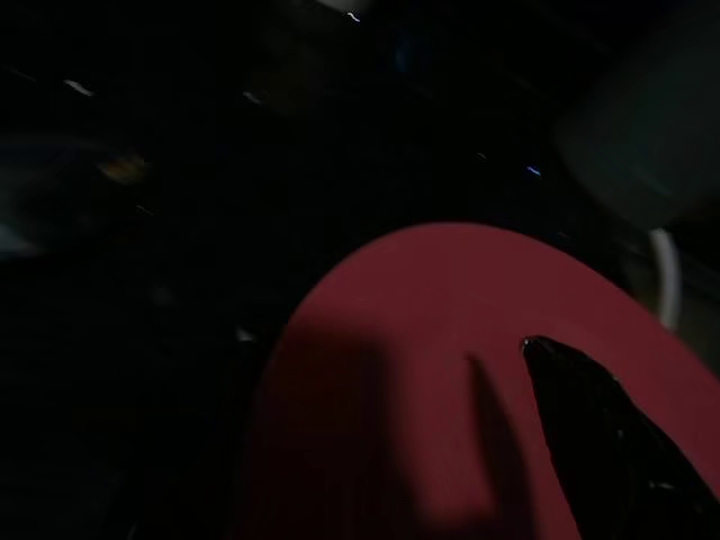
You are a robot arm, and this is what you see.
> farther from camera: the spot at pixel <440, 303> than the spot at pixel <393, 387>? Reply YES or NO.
YES
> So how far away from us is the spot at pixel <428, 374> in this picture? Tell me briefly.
Roughly 0.128 m from the viewpoint.
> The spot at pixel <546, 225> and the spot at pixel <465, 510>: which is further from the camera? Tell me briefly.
The spot at pixel <546, 225>.
